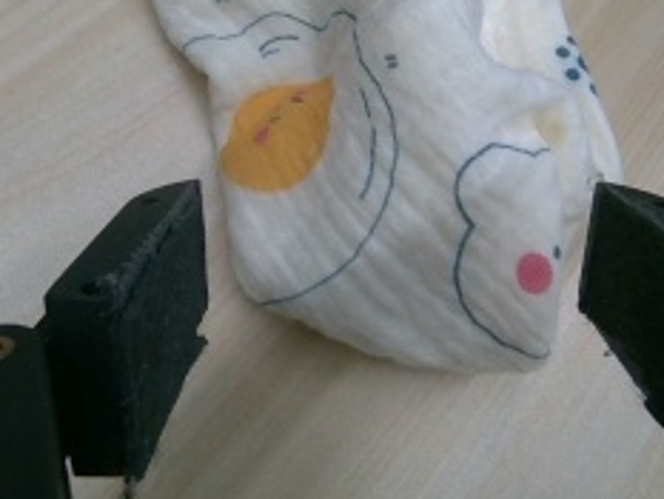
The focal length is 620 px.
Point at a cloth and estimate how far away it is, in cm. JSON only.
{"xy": [394, 115], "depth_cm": 12.5}
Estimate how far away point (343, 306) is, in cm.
13.3
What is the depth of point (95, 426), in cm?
7.1
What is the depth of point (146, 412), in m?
0.07
